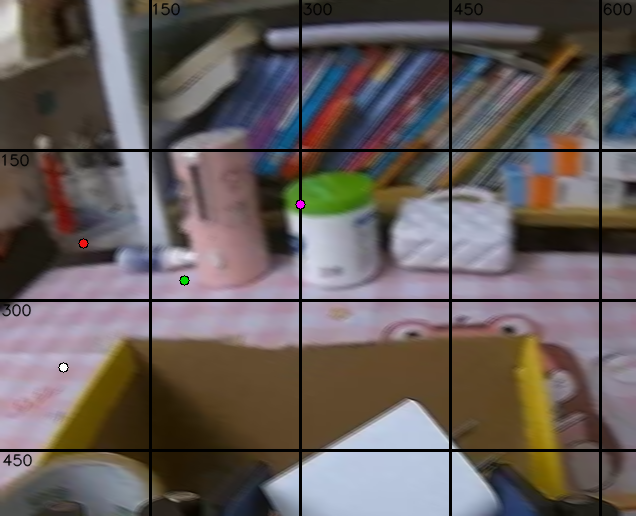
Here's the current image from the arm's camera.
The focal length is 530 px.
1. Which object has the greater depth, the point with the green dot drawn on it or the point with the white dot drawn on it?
The point with the green dot drawn on it
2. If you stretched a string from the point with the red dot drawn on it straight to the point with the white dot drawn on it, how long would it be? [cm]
34.9 cm
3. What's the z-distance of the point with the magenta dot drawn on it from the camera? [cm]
54.5 cm
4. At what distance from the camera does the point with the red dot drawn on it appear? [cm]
81.4 cm
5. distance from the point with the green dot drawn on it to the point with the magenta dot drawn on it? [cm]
18.9 cm
